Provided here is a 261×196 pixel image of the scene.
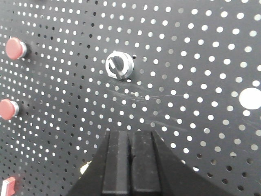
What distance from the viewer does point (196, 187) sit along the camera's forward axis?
6.2 cm

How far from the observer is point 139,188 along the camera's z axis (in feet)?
0.23

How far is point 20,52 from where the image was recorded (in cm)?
35.4

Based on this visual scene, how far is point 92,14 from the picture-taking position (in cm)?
31.0

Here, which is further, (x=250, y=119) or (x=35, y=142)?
(x=35, y=142)

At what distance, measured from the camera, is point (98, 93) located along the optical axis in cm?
31.2

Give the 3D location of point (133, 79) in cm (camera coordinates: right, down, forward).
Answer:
(0.5, -1.7, 28.4)

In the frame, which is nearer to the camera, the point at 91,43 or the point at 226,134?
the point at 226,134

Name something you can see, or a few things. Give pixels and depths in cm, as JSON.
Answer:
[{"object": "toggle switch", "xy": [119, 66], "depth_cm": 26.7}]

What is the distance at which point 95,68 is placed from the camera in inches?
12.24

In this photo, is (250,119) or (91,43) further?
(91,43)

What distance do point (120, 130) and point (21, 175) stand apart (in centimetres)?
26.4

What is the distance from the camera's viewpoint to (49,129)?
0.36 m

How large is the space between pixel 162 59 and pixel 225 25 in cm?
8.0

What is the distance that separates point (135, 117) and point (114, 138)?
18.4cm

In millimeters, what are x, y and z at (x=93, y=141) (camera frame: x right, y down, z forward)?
(-57, 79, 320)

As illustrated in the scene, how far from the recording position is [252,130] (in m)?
0.22

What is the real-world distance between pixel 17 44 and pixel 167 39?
26.2 cm
